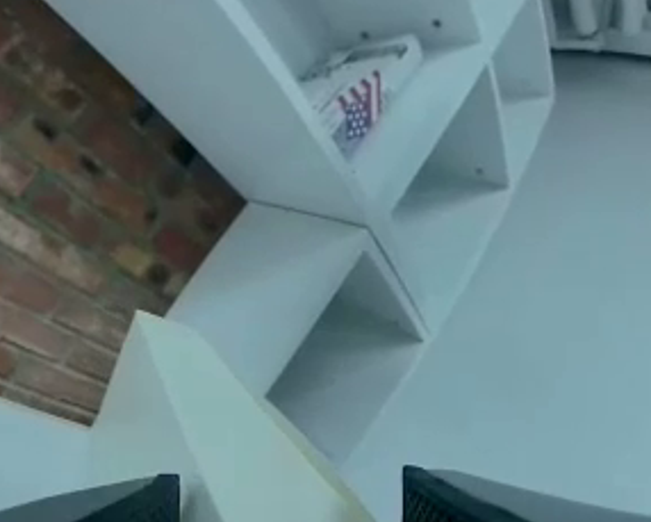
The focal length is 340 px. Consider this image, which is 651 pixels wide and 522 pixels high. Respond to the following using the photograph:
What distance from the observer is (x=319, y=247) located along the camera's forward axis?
368mm

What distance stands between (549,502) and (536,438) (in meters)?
0.712

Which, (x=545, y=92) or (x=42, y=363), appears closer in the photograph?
(x=42, y=363)

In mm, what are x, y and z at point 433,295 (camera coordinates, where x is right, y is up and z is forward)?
(182, -55, 575)

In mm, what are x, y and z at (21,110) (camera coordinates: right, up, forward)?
(-356, 195, 314)

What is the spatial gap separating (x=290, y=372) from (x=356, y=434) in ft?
0.557

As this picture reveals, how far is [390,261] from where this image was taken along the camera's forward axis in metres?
0.388

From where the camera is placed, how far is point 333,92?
1.396 feet

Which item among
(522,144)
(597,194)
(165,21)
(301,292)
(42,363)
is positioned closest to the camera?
(165,21)

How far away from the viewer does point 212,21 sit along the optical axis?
0.666ft

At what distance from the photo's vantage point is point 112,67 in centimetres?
37.9

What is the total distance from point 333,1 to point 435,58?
187mm

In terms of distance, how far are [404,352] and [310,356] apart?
0.168m

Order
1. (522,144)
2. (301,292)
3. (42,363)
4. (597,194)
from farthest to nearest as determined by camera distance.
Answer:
(597,194)
(522,144)
(42,363)
(301,292)

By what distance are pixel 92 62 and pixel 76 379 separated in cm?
45.7

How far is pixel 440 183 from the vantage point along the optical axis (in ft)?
2.274

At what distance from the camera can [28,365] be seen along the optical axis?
0.375m

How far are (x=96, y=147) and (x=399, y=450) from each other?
2.055ft

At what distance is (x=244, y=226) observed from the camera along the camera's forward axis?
0.463 meters

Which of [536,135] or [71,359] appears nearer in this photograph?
[71,359]

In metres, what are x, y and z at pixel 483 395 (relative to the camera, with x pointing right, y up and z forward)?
(0.337, -0.272, 0.668)

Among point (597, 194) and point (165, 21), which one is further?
point (597, 194)

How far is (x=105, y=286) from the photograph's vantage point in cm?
44.3
